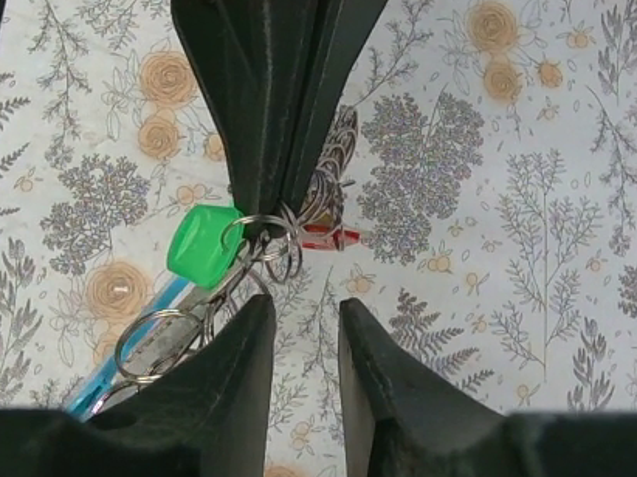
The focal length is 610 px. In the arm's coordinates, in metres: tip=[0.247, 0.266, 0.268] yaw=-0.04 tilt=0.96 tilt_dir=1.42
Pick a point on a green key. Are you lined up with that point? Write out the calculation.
Green key: pixel (200, 253)
Going straight down, the gripper lands at: (251, 296)
Offset right in the image ≈ -0.026 m
Offset up in the image ≈ 0.015 m
Image right, in the arm's axes = (cos(yaw), sin(yaw)) = (cos(-0.04), sin(-0.04)) = (0.999, -0.040)
Image up, in the arm's axes = (-sin(yaw), cos(yaw)) = (0.040, 0.999)
Move = offset right × image right + offset up × image up = -0.026 × (0.999, -0.040) + 0.015 × (0.040, 0.999) = (-0.025, 0.016) m
Target = tip + move = (0.247, 0.266) + (-0.025, 0.016) = (0.222, 0.282) m
Length of the move = √((-0.025)² + 0.016²) = 0.030 m
Lined up (within 0.02 m)? 0.030 ≥ 0.02, so no
